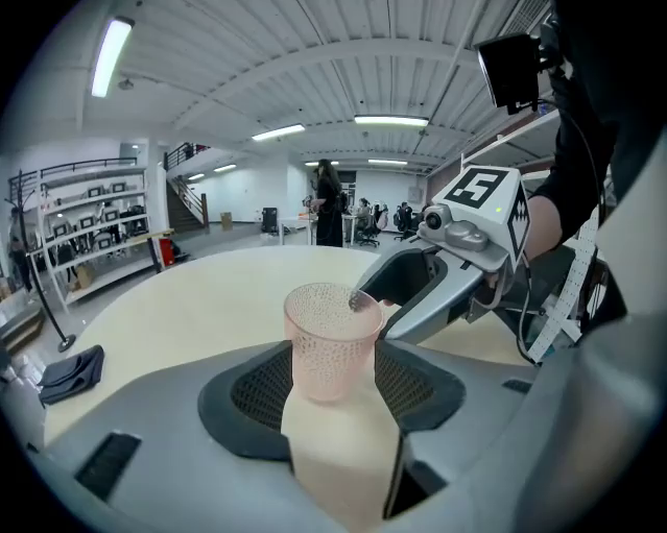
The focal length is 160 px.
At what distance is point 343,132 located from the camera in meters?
3.300

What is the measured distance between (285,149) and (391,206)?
4.212 metres

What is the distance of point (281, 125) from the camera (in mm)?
2842

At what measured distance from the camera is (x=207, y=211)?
4841 millimetres

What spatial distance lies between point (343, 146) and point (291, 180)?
6.775 ft

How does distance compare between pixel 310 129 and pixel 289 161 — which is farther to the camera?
pixel 289 161

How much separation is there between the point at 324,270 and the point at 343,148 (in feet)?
17.909

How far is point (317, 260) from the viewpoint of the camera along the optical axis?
62.9 centimetres

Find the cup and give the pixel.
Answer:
[332,339]

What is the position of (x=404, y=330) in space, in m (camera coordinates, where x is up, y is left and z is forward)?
(-0.043, -0.047, 0.096)

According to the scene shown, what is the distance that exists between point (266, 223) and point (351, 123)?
4.133 metres

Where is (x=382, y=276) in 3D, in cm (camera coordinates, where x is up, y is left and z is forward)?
(-1.1, -5.2, 16.3)

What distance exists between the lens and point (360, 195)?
5.431m

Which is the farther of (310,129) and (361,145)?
(361,145)

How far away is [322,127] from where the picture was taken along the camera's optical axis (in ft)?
9.825

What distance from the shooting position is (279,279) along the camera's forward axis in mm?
459

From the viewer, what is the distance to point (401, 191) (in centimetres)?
516.1

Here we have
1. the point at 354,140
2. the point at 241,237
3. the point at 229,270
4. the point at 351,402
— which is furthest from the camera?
the point at 241,237

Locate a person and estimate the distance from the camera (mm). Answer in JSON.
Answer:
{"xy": [330, 201], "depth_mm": 1903}
